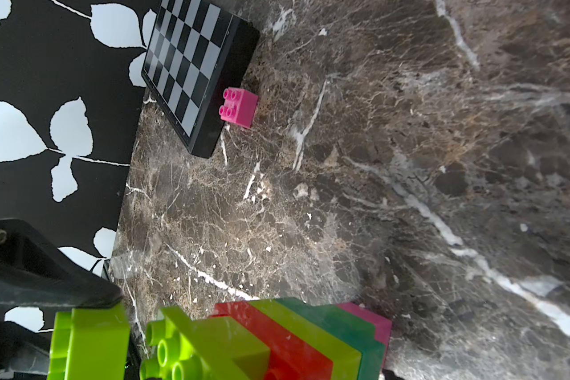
- If the lime two-by-two brick @ (88, 360) had been mistakenly moved to exactly where the loose pink brick @ (239, 105) is, which way would it need to go back in the image, left or right?
= left
- Would a person facing the camera need to reach to their right to get the checkered board @ (198, 58)?
= yes
- To make 'the lime two-by-two brick @ (88, 360) is ___ the camera than the loose pink brick @ (239, 105)' false, which would you put in the blank, closer to or farther from?
= farther from
- Suppose the checkered board @ (198, 58) moved straight down the image without any sideways drift. Would it end up in the left half of the frame?
= yes
- If the rule is 'grab the lime two-by-two brick @ (88, 360) unless it is closer to the camera than the loose pink brick @ (239, 105)', should the lime two-by-two brick @ (88, 360) be grabbed?
= no
